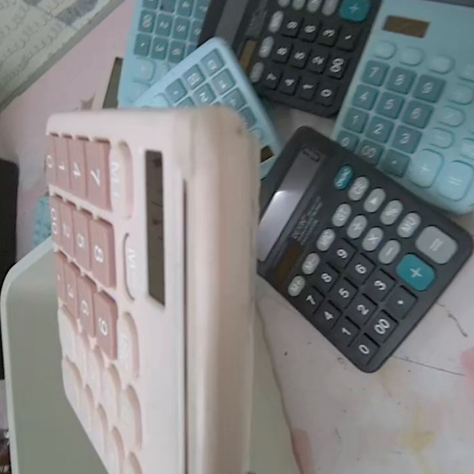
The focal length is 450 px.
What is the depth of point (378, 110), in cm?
33.6
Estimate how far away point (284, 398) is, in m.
0.384
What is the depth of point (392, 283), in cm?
31.2
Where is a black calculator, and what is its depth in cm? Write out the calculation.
Position in the image: (362, 252)
Opposite edges: (296, 308), (393, 180)
Apparent size = √((393 - 296)² + (308 - 180)²) = 161 px
Actual size ≈ 11.6 cm
Depth = focal length × actual size / apparent size = 450 × 11.6 / 161 = 32.4 cm
